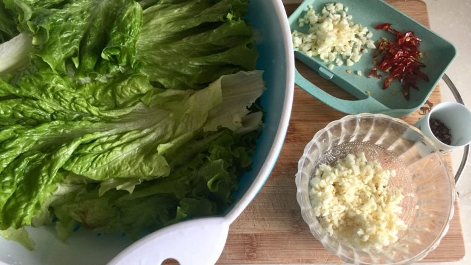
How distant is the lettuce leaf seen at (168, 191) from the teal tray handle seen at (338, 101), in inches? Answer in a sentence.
From the teal tray handle seen at (338, 101) to the lettuce leaf seen at (168, 191) it is 7.7 in.
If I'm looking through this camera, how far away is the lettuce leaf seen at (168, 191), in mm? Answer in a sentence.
The estimated depth of the lettuce leaf seen at (168, 191) from the camera is 448 mm.
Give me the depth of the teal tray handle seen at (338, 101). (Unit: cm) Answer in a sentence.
The estimated depth of the teal tray handle seen at (338, 101) from the camera is 54.2 cm.
